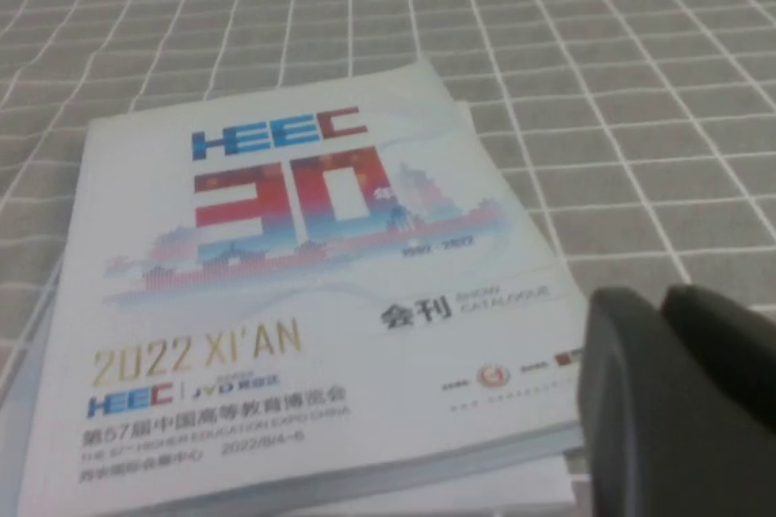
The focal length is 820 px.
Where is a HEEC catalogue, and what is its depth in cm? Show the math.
Location: (305, 301)
Edges: (48, 339), (551, 252)
Span in the image = sqrt((551 - 48)^2 + (339 - 252)^2) = 510 px
True span: about 21.1 cm
Depth = focal length * true span / span in the image = 820 * 21.1 / 510 = 33.9 cm
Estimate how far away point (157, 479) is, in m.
0.272
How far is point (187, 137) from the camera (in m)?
0.464
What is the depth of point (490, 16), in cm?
61.5
